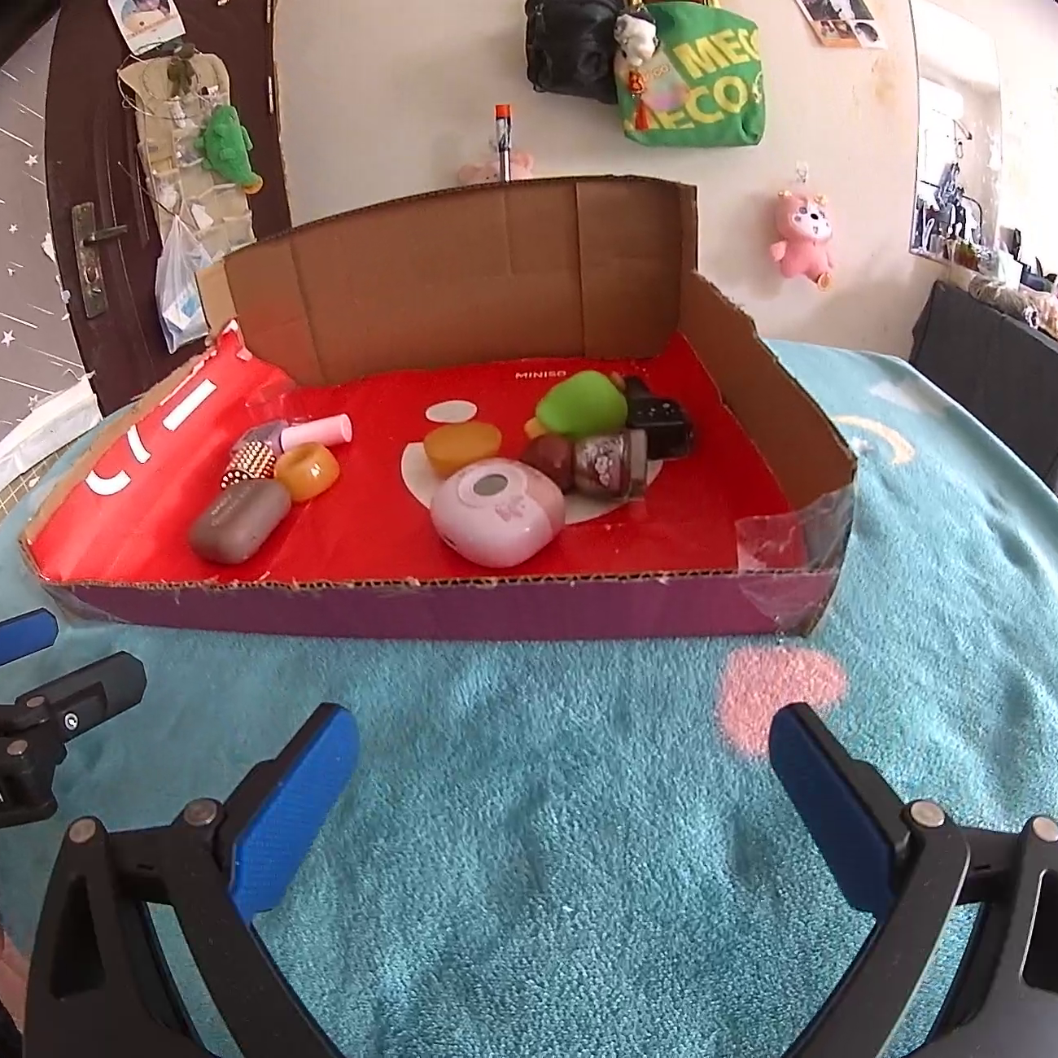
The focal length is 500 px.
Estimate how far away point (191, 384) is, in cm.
27.2
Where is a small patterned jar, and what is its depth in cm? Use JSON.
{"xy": [609, 465], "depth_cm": 19.9}
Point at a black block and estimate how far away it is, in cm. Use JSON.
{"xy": [662, 424], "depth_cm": 23.0}
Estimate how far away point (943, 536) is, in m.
0.195
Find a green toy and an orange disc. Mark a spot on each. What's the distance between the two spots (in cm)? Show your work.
Green toy: at (581, 404), depth ≈ 21.5 cm
Orange disc: at (461, 446), depth ≈ 22.6 cm
Difference in the image plane ≈ 5.8 cm
Depth difference = 22.6 − 21.5 = 1.1 cm
Distance = √(difference in the image plane² + depth difference²) = √(5.8² + 1.1²) = 5.9 cm
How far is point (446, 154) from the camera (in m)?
0.933
